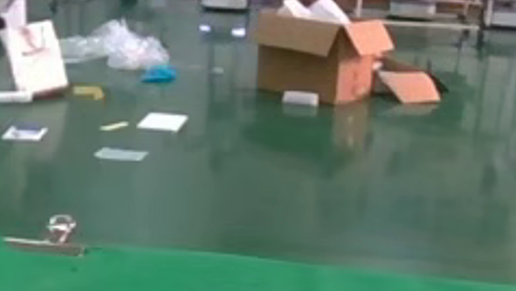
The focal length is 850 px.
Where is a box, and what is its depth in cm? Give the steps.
Location: (324, 59)
Edge pixels: (259, 53), (371, 65)
Size in pixels = √((371 − 259)² + (65 − 53)²) = 113 px
Physical size ≈ 55.0 cm
Depth = focal length × physical size / size in pixels = 850 × 55.0 / 113 = 413.7 cm
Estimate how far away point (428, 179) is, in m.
3.27
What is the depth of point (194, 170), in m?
3.21
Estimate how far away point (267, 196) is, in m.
3.03
